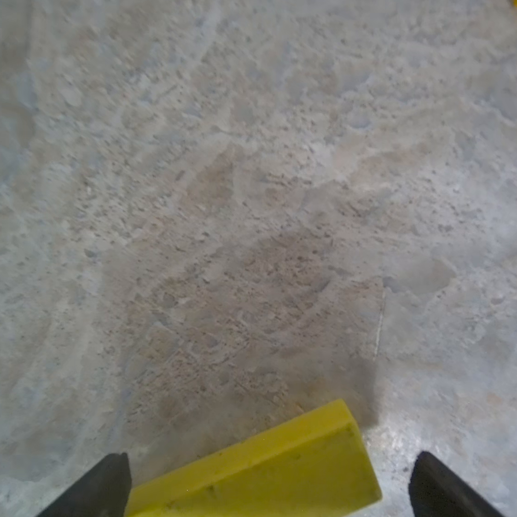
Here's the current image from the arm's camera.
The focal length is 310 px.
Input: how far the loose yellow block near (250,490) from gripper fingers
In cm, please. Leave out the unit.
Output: 0.9
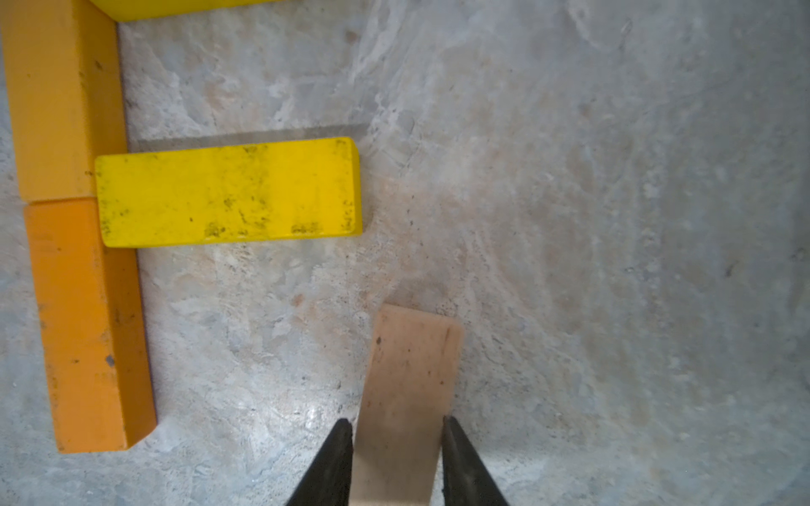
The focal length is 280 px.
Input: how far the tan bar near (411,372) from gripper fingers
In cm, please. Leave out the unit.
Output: 1.8
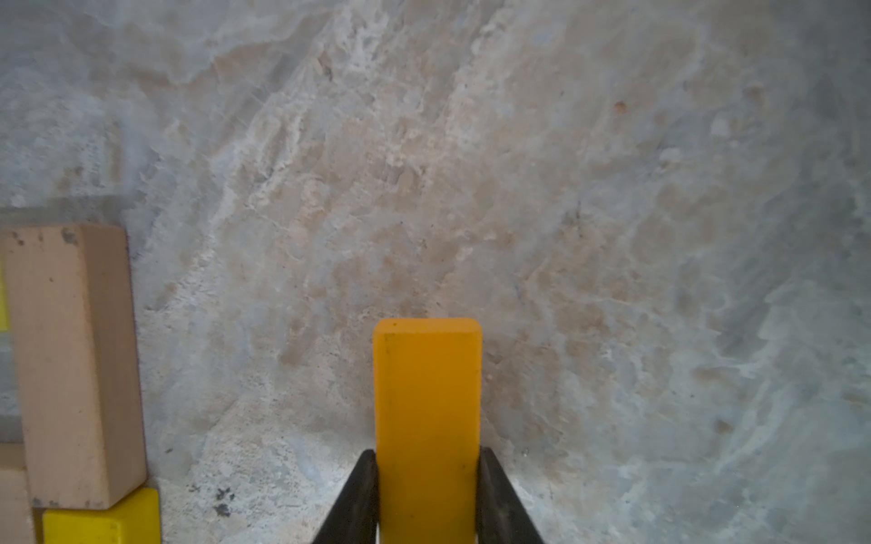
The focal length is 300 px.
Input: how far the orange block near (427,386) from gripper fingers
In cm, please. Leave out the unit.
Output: 3.0
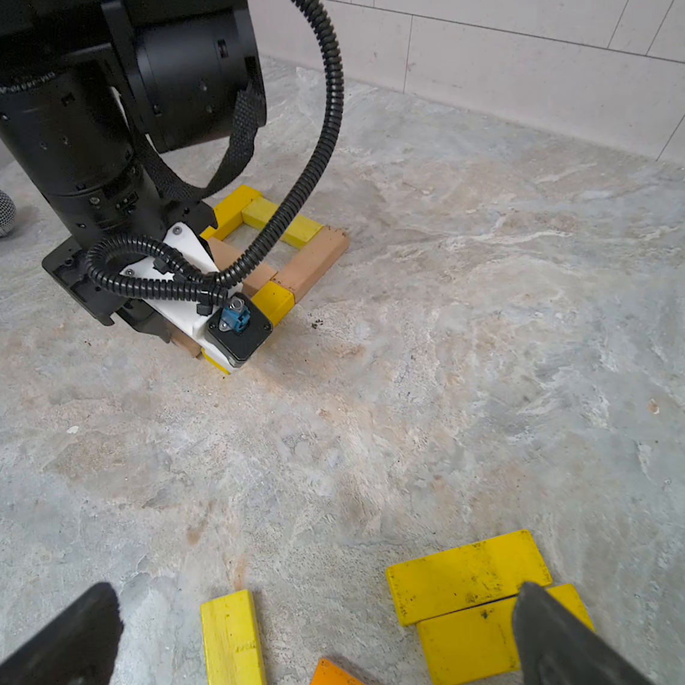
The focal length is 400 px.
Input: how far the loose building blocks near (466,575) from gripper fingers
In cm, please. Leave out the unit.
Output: 18.0
